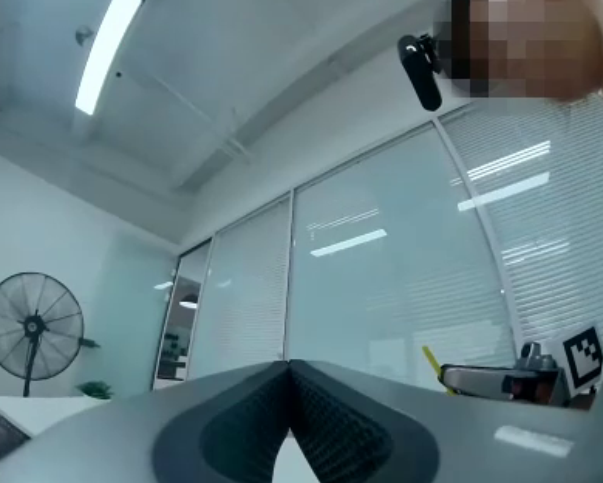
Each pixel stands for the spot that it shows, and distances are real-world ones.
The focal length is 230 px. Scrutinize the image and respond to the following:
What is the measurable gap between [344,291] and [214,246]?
5.318 ft

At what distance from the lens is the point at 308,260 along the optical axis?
143.2 cm

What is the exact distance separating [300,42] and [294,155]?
1.05 meters

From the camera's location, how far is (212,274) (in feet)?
6.96

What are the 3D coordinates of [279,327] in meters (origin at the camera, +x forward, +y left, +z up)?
(1.347, 0.133, -0.518)

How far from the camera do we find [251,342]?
143.9 cm

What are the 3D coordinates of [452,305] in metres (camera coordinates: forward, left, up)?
(0.843, -0.616, -0.260)

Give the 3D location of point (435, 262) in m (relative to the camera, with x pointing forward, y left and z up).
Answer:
(0.958, -0.595, -0.092)

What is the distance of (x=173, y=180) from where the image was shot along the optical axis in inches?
119.63

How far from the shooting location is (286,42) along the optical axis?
67.50 inches

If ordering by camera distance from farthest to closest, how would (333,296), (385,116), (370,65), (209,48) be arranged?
(370,65) → (209,48) → (385,116) → (333,296)

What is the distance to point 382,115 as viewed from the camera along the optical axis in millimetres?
1516

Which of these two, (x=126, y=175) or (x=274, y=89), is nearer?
(x=274, y=89)

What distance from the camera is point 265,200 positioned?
1978 millimetres

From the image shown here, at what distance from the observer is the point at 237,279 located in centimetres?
183.2

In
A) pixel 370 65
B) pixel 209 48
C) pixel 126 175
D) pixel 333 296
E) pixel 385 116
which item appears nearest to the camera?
pixel 333 296

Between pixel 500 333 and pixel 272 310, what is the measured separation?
1.20 metres

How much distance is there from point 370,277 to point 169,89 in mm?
2192

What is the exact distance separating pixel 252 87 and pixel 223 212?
4.433 feet

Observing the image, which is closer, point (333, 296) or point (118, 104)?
point (333, 296)

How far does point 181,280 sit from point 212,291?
1.01m

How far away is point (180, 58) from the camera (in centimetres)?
172.8
